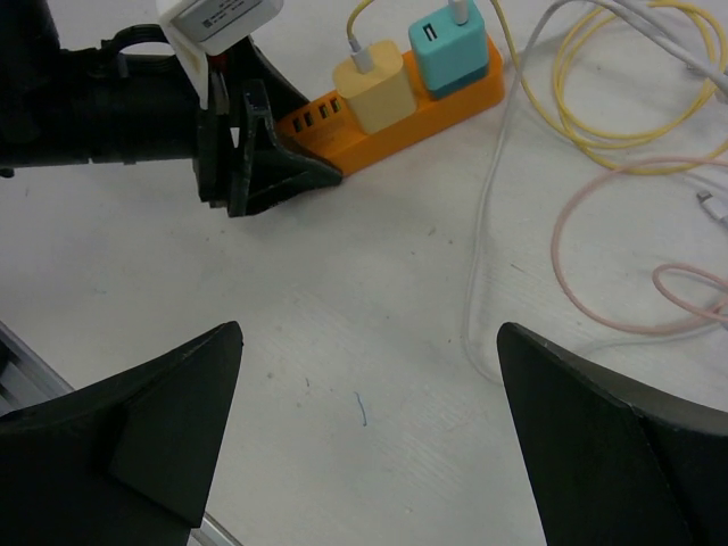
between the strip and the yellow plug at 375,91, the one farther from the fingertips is the strip.
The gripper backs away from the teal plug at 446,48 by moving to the left.
